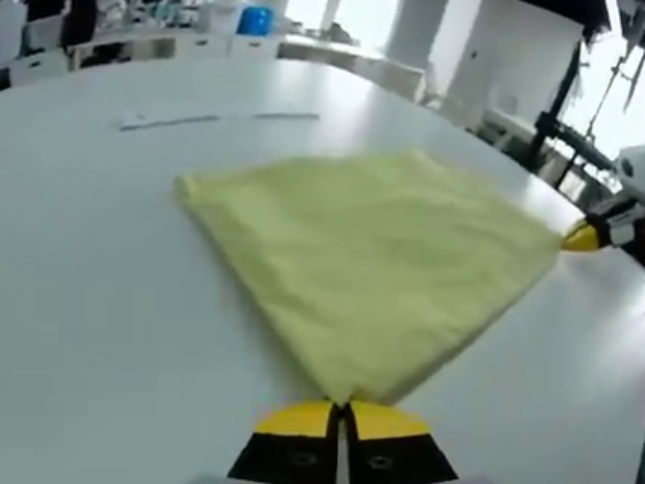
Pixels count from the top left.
how far away is the surface at (183, 350) from the camera in this shot
Tell me briefly.
Roughly 5.3 inches from the viewpoint.
58 inches — is the surface at (321, 71) closer than that to the camera? Yes or no?
yes
is the pale yellow fuzzy cloth garment seen at (364, 250) closer than 6 inches to the camera
Yes or no?
no
Would you say the surface at (535, 58) or the surface at (327, 309) is farther from the camera? Answer in a sentence.
That would be the surface at (535, 58).
Which is at less depth: the surface at (291, 260) or the surface at (221, 141)? Answer in a sentence.
The surface at (291, 260) is nearer.
From this vantage point, how far off is the surface at (323, 2)? Tell me briefly.
About 183.5 inches.
How far do you reckon the pale yellow fuzzy cloth garment seen at (364, 250) is from the surface at (291, 260)? Answer in a sentence.
The distance is about 2.0 inches.
